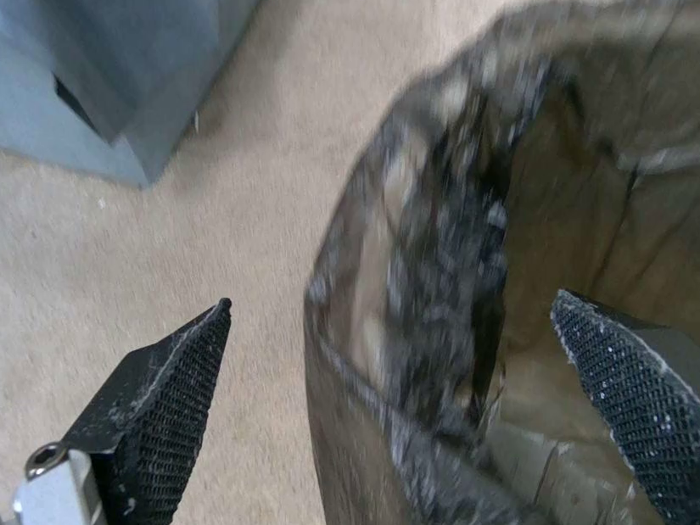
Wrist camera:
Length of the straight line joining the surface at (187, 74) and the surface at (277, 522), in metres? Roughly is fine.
about 0.40 m

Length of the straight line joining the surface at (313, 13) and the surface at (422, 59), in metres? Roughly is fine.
about 0.18 m

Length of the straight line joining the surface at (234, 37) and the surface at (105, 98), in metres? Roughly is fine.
about 0.28 m

